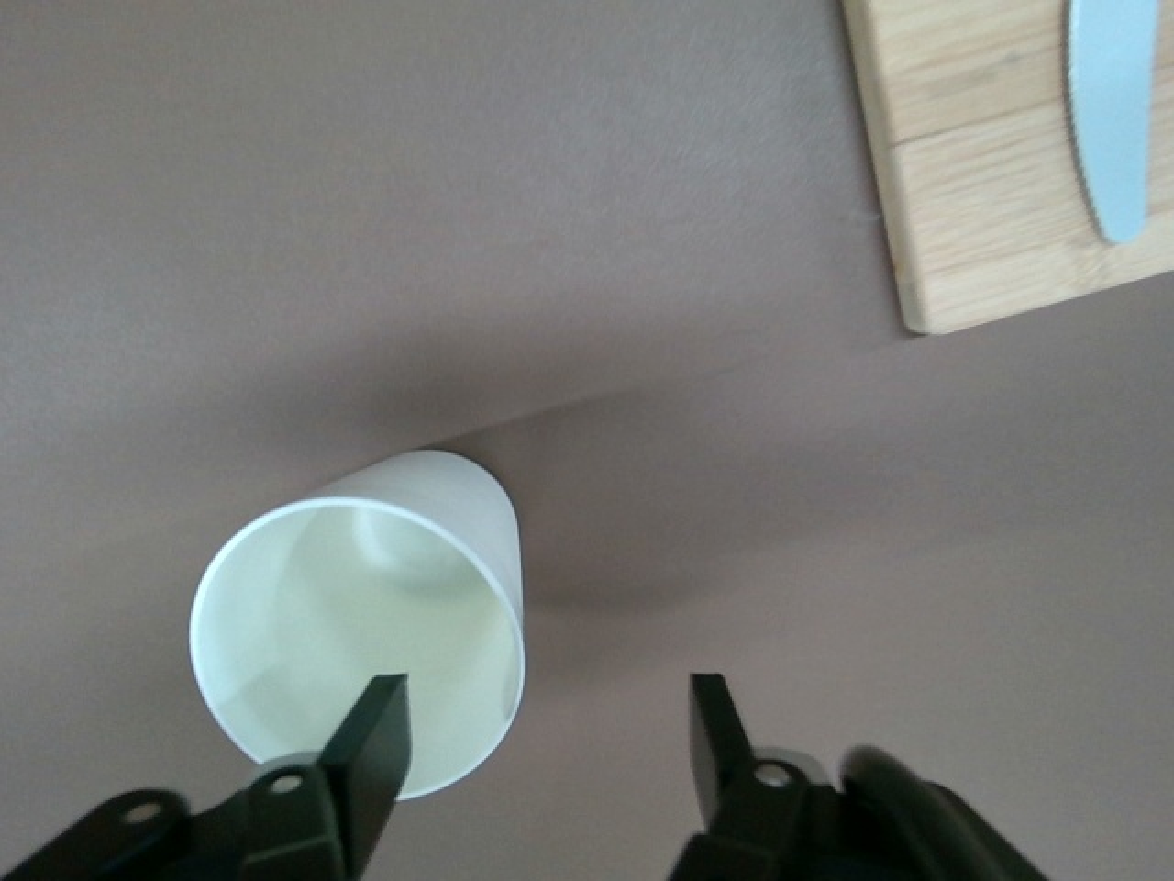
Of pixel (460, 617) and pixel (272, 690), pixel (272, 690) is higher.
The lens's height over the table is 9 in.
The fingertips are 3 in off the table.
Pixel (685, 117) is 0 in above the table.
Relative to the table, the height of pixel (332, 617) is 1 in.
